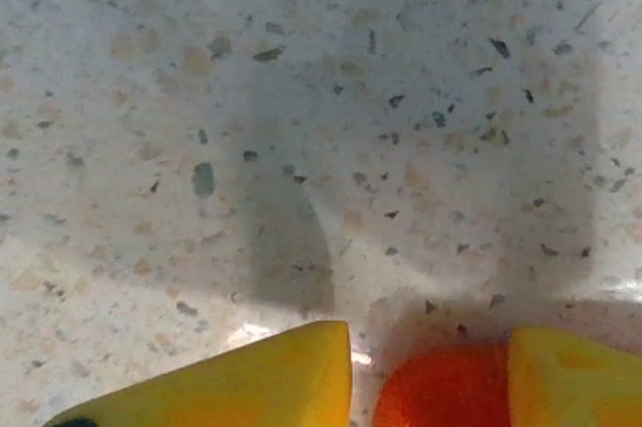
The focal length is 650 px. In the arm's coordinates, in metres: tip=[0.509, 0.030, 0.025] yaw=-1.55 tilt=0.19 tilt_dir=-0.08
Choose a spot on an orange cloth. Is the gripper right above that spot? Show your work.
Orange cloth: at (443, 421)
Spot straight below the gripper: (427, 326)
Gap right in the picture ≈ 0.003 m
Gap up in the picture ≈ -0.013 m
Picture right, in the arm's axes = (cos(yaw), sin(yaw)) = (cos(-1.55), sin(-1.55)) = (0.021, -1.000)
Picture up, in the arm's axes = (-sin(yaw), cos(yaw)) = (1.000, 0.021)
Move = gap right × picture right + gap up × picture up = 0.003 × (0.021, -1.000) + (-0.013) × (1.000, 0.021) = (-0.013, -0.003) m
New position = tip + move = (0.509, 0.030) + (-0.013, -0.003) = (0.496, 0.027) m
Length of the move = √((-0.013)² + (-0.003)²) = 0.013 m
Lined up (within 0.02 m)? 0.013 < 0.02, so yes
